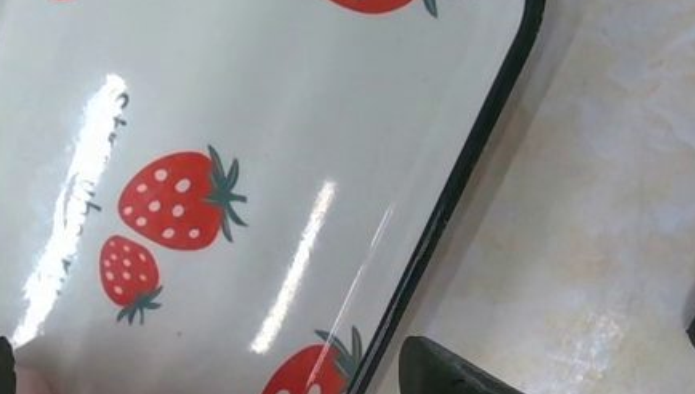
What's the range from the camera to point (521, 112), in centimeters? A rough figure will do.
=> 29 cm
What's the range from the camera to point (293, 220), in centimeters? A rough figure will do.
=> 31 cm
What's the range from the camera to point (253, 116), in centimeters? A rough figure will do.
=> 31 cm
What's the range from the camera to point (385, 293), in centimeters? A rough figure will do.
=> 30 cm
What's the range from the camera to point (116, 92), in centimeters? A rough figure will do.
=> 33 cm
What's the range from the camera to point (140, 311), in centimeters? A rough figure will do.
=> 32 cm
